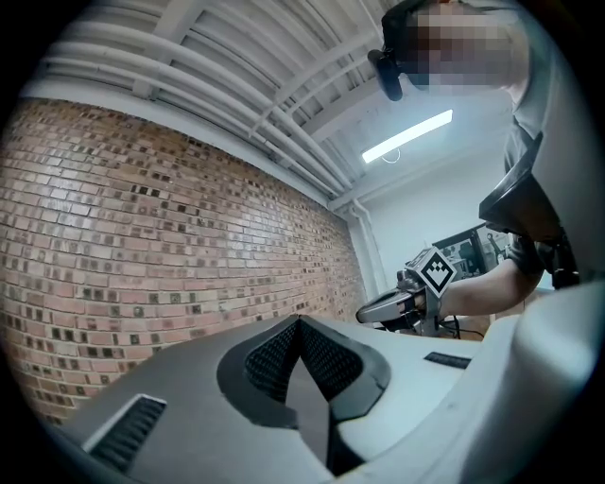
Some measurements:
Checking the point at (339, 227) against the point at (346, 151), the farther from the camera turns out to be the point at (339, 227).
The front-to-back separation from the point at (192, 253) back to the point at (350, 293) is 1.4 meters.
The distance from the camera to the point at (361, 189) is 2.2 meters.
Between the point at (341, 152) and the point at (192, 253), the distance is 2.3 meters.
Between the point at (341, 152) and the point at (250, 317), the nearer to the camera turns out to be the point at (250, 317).
